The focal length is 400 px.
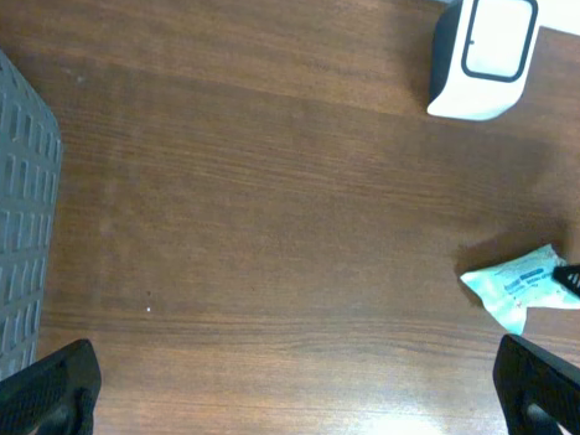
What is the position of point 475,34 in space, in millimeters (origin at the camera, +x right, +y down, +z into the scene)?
(188, -186, 401)

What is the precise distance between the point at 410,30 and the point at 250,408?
465 mm

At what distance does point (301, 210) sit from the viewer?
44.2 cm

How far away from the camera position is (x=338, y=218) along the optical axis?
44.8 centimetres

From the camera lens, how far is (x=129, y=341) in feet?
1.339

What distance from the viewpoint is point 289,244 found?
1.437 ft

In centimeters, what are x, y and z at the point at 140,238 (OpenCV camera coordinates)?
(-15.2, 2.2, 41.5)

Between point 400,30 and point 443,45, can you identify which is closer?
point 443,45

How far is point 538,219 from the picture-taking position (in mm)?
488

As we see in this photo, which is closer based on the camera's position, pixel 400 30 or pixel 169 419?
pixel 169 419

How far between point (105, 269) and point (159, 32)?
0.831ft

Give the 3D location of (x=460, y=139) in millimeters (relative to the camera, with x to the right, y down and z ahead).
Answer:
(205, -94, 476)

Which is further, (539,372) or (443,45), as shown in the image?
(443,45)

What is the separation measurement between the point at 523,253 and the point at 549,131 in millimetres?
159

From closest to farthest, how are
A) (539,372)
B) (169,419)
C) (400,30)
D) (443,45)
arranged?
1. (539,372)
2. (169,419)
3. (443,45)
4. (400,30)

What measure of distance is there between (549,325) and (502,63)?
31.8 cm

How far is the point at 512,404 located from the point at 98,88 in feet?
1.464

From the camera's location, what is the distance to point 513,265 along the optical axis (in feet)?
1.512

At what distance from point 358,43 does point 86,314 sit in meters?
0.414

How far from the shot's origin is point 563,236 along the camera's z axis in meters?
0.492

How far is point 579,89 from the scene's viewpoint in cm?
50.6

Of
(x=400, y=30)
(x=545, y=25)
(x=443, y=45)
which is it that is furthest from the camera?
(x=545, y=25)

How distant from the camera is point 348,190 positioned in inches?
17.77
